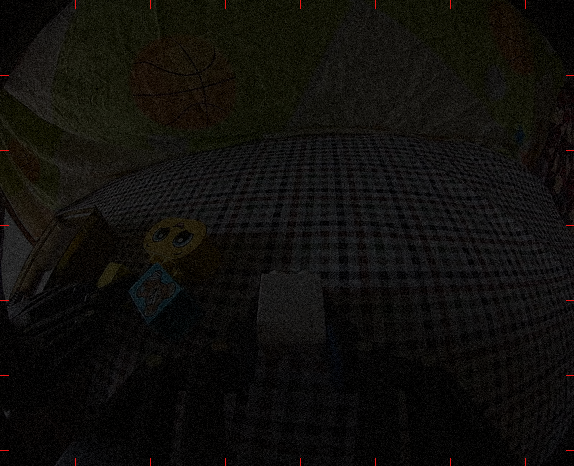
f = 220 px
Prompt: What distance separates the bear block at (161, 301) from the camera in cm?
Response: 11.0 cm from the camera.

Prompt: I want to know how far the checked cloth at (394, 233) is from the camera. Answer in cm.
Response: I'd say 16.1 cm.

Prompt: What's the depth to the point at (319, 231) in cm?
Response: Estimated at 17.3 cm.

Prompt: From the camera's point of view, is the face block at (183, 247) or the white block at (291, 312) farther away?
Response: The face block is farther.

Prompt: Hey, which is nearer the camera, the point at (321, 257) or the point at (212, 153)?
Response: That would be the point at (321, 257).

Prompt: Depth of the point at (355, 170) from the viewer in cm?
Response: 22.4 cm.

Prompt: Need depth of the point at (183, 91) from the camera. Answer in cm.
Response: 21.2 cm.

